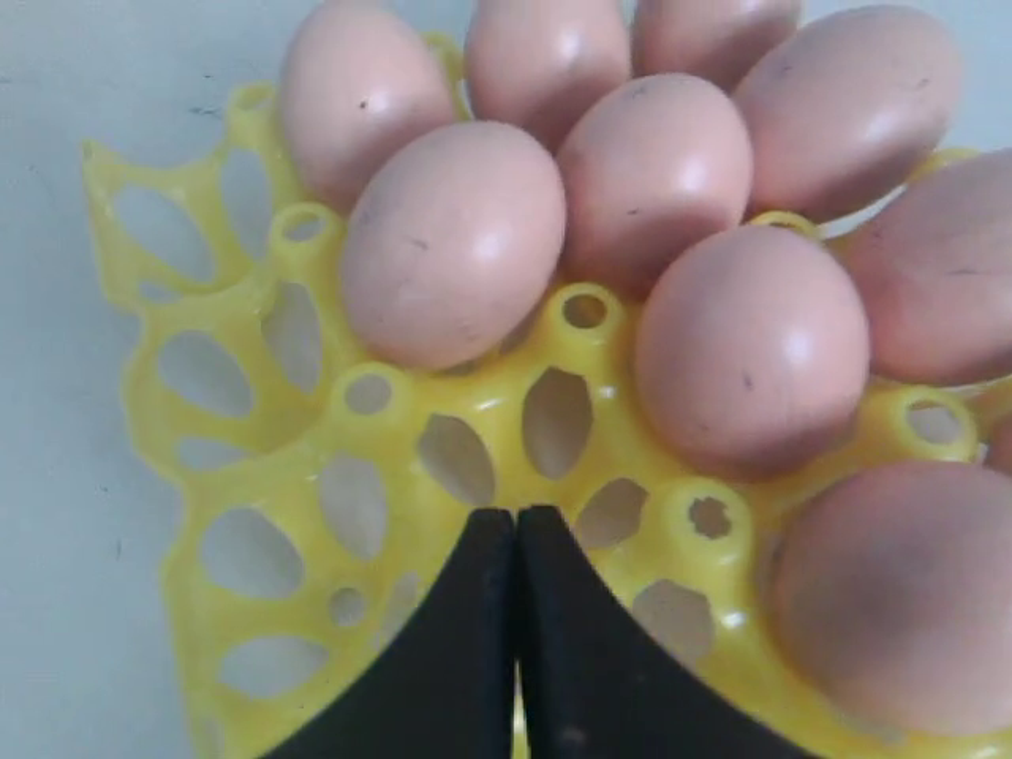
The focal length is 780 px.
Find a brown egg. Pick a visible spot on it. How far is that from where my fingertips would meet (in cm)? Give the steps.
Where the fingertips would meet: at (513, 567), depth ~ 12.0 cm
Brown egg: at (891, 589), depth ~ 11.8 cm
Forward = object depth - fingertip depth = 11.8 - 12.0 = -0.2 cm
Right of the fingertips ~ 5.6 cm
Down from the fingertips ~ 0.2 cm
Total distance = sqrt(forward**2 + right**2 + down**2) = sqrt((-0.2)**2 + 5.6**2 + 0.2**2) = 5.6 cm
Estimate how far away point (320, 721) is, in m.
0.067
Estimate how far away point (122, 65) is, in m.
0.277
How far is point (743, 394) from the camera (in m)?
0.135
